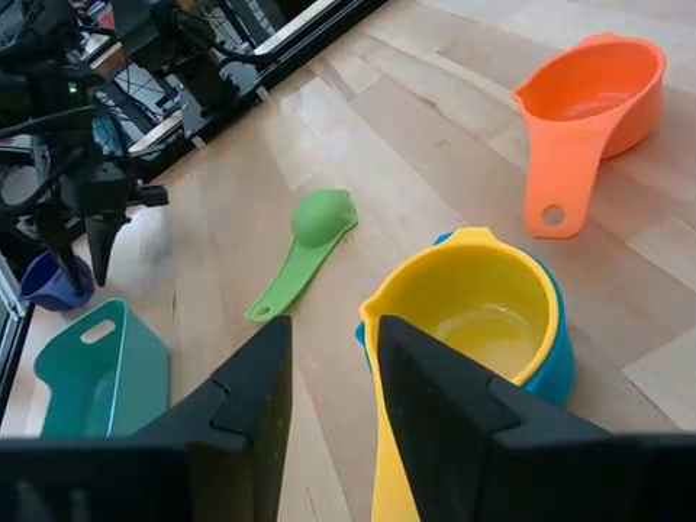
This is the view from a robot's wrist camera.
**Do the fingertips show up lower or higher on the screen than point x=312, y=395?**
Higher.

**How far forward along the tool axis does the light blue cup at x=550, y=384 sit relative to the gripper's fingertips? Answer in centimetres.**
5.7

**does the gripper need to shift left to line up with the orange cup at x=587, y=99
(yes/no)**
No.

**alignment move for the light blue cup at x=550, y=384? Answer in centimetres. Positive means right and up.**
(+8.7, -5.3)

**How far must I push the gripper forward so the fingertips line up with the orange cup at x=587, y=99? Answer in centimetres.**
21.5

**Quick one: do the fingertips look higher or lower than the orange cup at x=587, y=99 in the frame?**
Lower.

